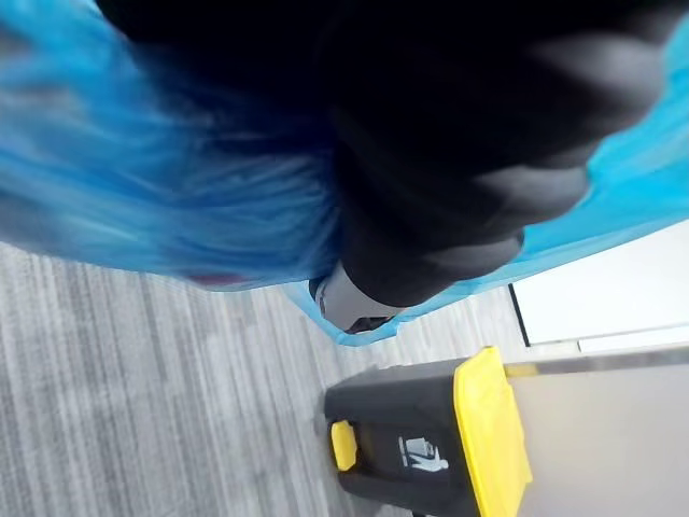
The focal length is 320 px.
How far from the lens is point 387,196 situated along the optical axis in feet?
0.221

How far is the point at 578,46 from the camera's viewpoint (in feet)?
0.130

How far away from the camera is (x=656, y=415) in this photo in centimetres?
76.6

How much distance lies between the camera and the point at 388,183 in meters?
0.064

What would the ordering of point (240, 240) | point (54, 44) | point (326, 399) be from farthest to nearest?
point (326, 399) > point (240, 240) > point (54, 44)

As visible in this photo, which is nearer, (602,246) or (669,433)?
(602,246)

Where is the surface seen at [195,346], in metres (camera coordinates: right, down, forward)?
(-0.344, 0.171, 0.718)

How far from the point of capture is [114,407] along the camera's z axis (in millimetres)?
593

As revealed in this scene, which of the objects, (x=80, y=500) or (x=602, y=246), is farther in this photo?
(x=80, y=500)

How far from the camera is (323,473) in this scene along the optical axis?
34.90 inches

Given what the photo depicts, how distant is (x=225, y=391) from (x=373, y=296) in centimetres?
76.0

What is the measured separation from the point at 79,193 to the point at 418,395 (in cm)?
78.4

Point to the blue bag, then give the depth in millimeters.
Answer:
(162, 205), 75 millimeters

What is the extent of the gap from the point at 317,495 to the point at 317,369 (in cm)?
31.6

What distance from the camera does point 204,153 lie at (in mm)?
63

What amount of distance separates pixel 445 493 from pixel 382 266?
0.842 m

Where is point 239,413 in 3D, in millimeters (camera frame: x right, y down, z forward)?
(-261, 336, 758)

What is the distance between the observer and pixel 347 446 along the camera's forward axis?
0.907 metres
